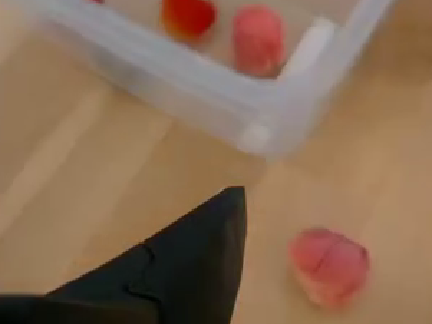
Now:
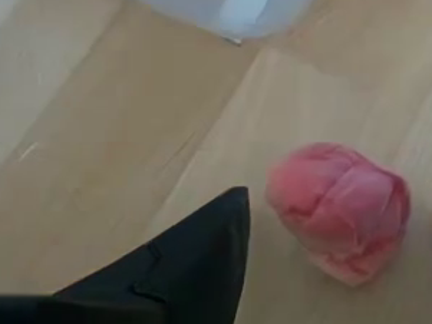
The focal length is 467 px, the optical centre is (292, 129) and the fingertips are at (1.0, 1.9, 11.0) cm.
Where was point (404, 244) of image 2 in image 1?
[366, 290]
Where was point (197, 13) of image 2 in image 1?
[227, 134]
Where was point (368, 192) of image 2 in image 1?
[347, 259]
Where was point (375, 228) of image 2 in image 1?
[351, 278]
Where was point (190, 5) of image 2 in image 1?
[221, 128]
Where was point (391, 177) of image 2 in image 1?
[359, 247]
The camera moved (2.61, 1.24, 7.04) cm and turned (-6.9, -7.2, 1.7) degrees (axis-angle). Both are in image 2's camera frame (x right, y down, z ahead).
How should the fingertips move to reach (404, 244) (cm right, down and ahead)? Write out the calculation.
In image 1: (366, 290)
Lens distortion: small
Corrected for the turn = (366, 290) rotated by (6.9, 7.2, -1.7) degrees = (428, 230)
Shift in x = 428 − 404 = 24 px
Pixels from centre = 428 − 292 = 136 px
Depth = (focal length × move right − pixels from centre × move ahead) / shift = (467 × 2.61 − 136 × 7.04) / 24 = (1218.87 − 957.44) / 24 = 261.43 / 24 = 10.9 cm
Right of the camera = (x − centre x) × depth / focal length = (404 − 292) × 10.9 / 467 = 2.6 cm
Down from the camera = (y − centre y) × depth / focal length = (244 − 129) × 10.9 / 467 = 2.7 cm
From the fingertips = (right, down, depth) − fingertips = (2.6, 2.7, 10.9) − (1.0, 1.9, 11.0) = (1.6, 0.8, -0.1) cm
Would closing now pinch that exact spot? yes
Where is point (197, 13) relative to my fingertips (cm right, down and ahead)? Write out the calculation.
In image 1: (227, 134)
Lens distortion: small
Corrected for the turn = (227, 134) rotated by (6.9, 7.2, -1.7) degrees = (285, 79)
Shift in x = 285 − 197 = 88 px
Pixels from centre = 285 − 292 = -7 px
Depth = (focal length × move right − pixels from centre × move ahead) / shift = (467 × 2.61 − (-7) × 7.04) / 88 = (1218.87 − (-49.28)) / 88 = 1268.15 / 88 = 14.4 cm
Right of the camera = (x − centre x) × depth / focal length = (197 − 292) × 14.4 / 467 = -2.9 cm
Down from the camera = (y − centre y) × depth / focal length = (13 − 129) × 14.4 / 467 = -3.6 cm
From the fingertips = (right, down, depth) − fingertips = (-2.9, -3.6, 14.4) − (1.0, 1.9, 11.0) = (-3.9, -5.5, 3.4) cm
Would closing now pinch that exact spot? no
